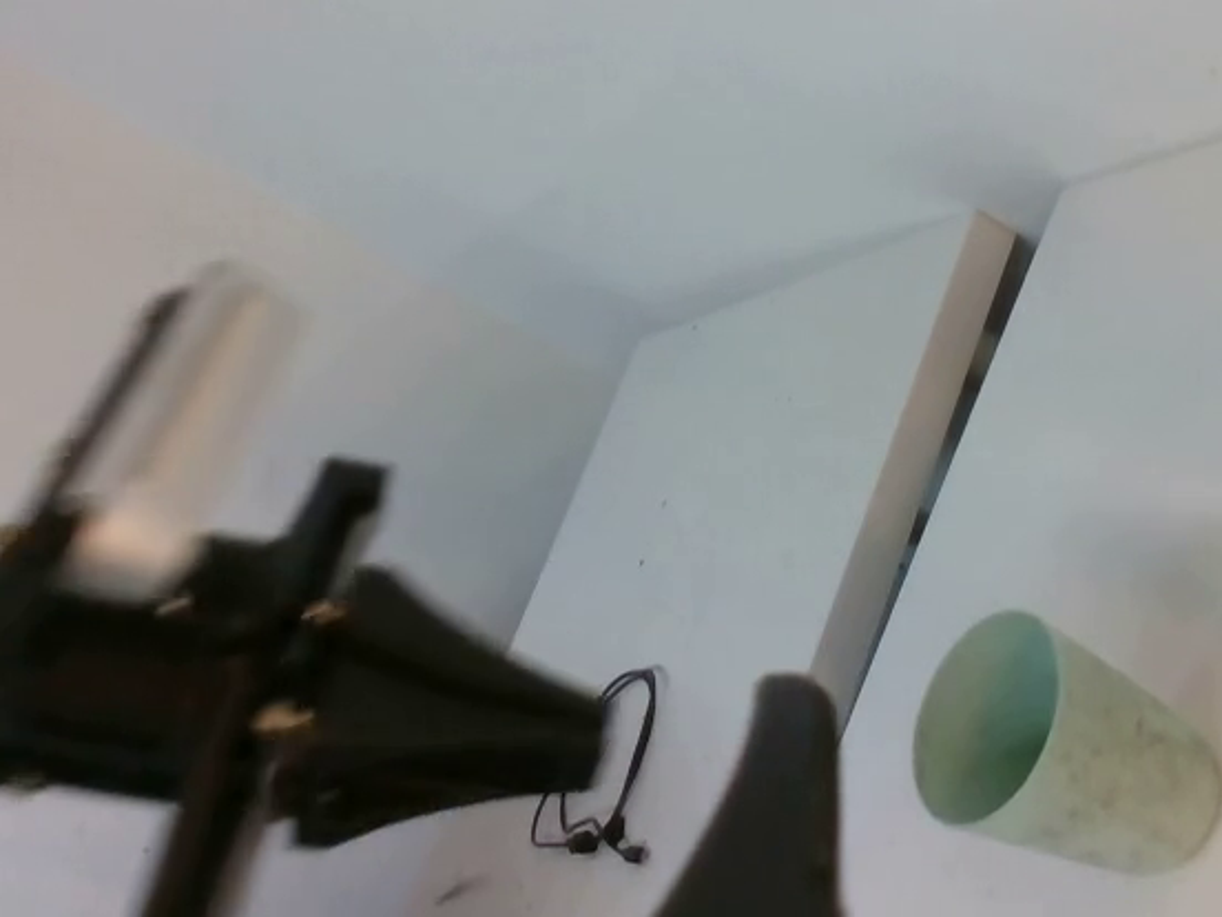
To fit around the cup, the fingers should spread 66 millimetres.
